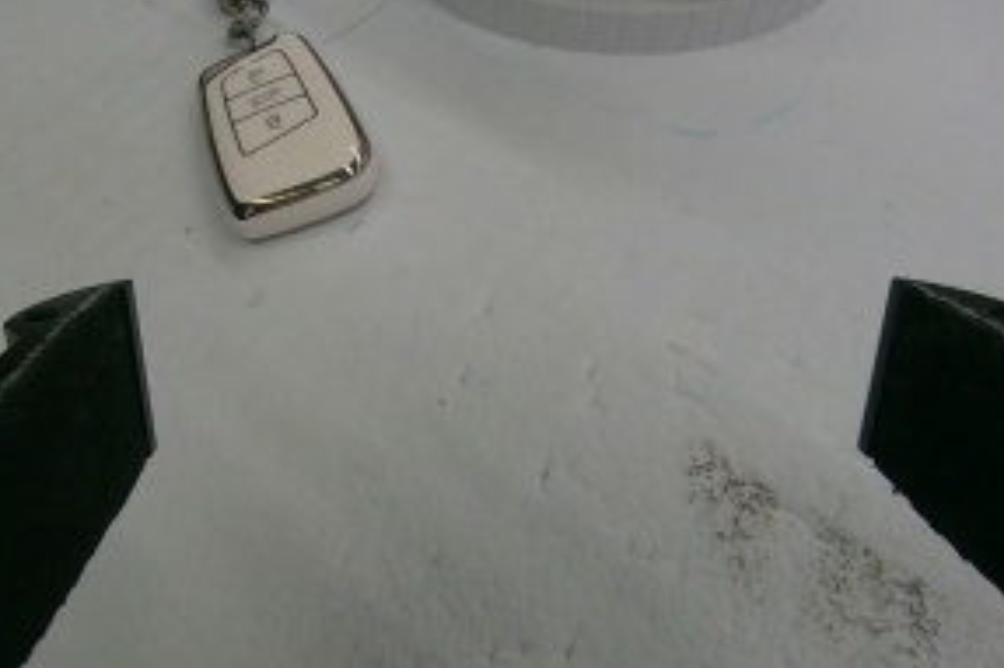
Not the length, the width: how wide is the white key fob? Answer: 37 millimetres
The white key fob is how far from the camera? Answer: 193 millimetres
